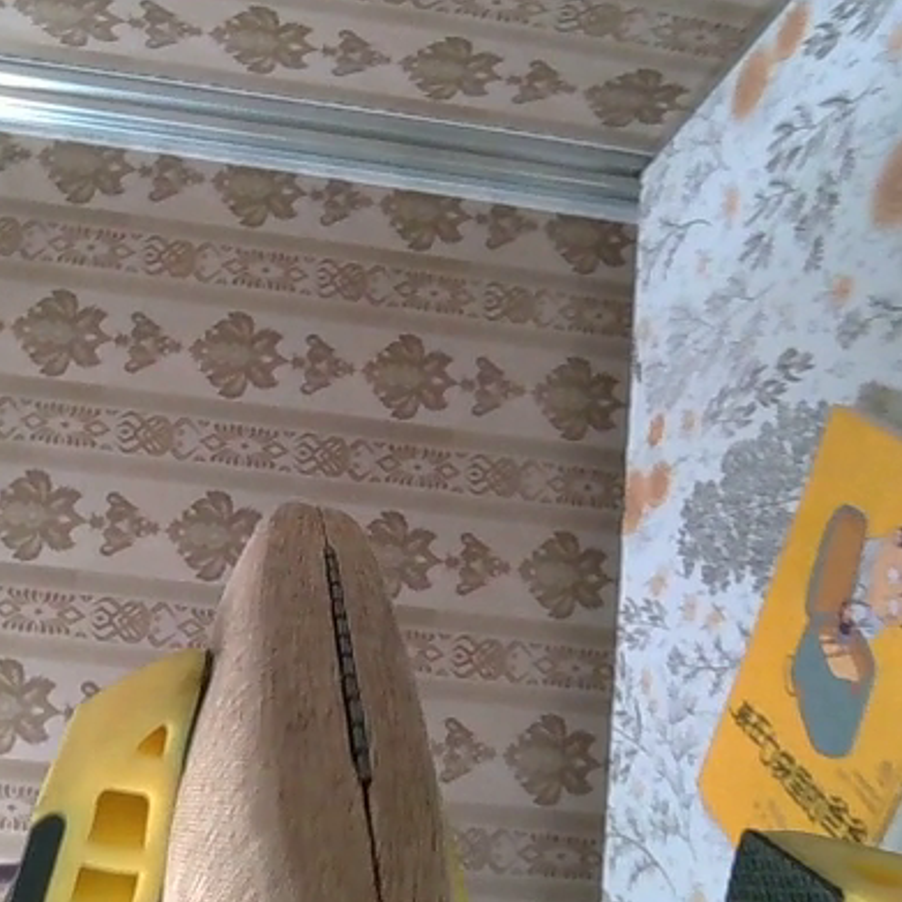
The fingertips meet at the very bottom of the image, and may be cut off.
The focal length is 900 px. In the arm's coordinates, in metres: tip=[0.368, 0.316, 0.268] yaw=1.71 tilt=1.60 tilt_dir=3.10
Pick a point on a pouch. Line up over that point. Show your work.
Pouch: pixel (305, 792)
Going straight down, the gripper lands: right of the picture
Error right in the picture: about -0.006 m
Error up in the picture: about 0.025 m
Picture right, in the arm's axes = (cos(yaw), sin(yaw)) = (cos(1.71), sin(1.71)) = (-0.139, 0.990)
Picture up, in the arm's axes = (-sin(yaw), cos(yaw)) = (-0.990, -0.139)
Move = error right * picture right + error up * picture up = -0.006 * (-0.139, 0.990) + 0.025 * (-0.990, -0.139) = (-0.024, -0.009) m
Target = tip + move = (0.368, 0.316) + (-0.024, -0.009) = (0.344, 0.307) m
Distance to move = sqrt((-0.024)^2 + (-0.009)^2) = 0.026 m
Lined up before moving (within 0.02 m)? 0.026 >= 0.02, so no
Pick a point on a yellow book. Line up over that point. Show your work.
Yellow book: pixel (859, 654)
Going straight down, the gripper lands: right of the picture
Error right in the picture: about -0.044 m
Error up in the picture: about 0.245 m
Picture right, in the arm's axes = (cos(yaw), sin(yaw)) = (cos(1.71), sin(1.71)) = (-0.139, 0.990)
Picture up, in the arm's axes = (-sin(yaw), cos(yaw)) = (-0.990, -0.139)
Move = error right * picture right + error up * picture up = -0.044 * (-0.139, 0.990) + 0.245 * (-0.990, -0.139) = (-0.236, -0.078) m
Target = tip + move = (0.368, 0.316) + (-0.236, -0.078) = (0.132, 0.238) m
Distance to move = sqrt((-0.236)^2 + (-0.078)^2) = 0.249 m
Lined up before moving (within 0.02 m)? 0.249 >= 0.02, so no
